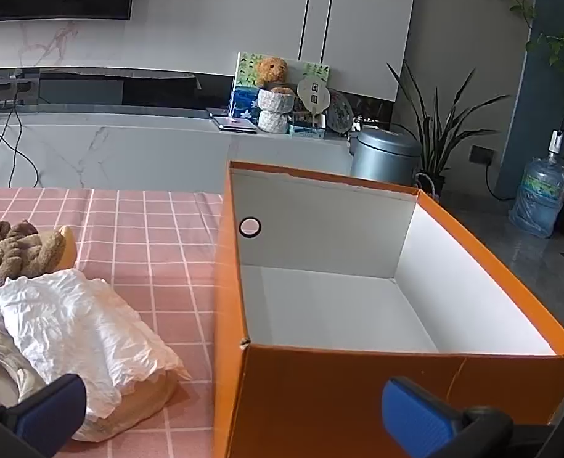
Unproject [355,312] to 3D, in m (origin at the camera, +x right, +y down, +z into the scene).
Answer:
(0.074, 0.082, 0.455)

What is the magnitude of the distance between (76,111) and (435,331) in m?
1.60

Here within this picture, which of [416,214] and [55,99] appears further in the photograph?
[55,99]

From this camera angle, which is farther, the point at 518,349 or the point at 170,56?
the point at 170,56

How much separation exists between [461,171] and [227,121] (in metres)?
1.29

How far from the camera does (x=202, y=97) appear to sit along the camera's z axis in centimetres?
182.9

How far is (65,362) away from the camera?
0.25 metres

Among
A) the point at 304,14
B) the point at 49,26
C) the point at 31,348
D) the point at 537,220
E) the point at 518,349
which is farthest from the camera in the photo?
the point at 537,220

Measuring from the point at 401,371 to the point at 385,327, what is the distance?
23.7cm

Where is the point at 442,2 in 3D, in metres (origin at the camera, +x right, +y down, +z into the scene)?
(0.775, -1.076, 1.910)

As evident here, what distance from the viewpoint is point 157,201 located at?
0.64 meters

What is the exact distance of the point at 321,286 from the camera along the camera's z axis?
488 millimetres

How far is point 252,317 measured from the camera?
41.4cm

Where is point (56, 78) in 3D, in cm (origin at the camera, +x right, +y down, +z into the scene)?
(-87.3, -61.6, 161.4)

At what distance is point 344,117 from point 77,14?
1152 mm

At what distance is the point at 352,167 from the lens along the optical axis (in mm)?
1737

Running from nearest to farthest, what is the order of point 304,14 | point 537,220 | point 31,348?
point 31,348, point 304,14, point 537,220

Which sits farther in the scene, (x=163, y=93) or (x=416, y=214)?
(x=163, y=93)

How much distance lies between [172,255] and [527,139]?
2.41m

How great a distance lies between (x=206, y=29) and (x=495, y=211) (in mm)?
1805

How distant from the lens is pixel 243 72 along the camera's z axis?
5.895 feet

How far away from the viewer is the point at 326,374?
0.663 feet

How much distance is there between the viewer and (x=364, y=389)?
0.687 feet
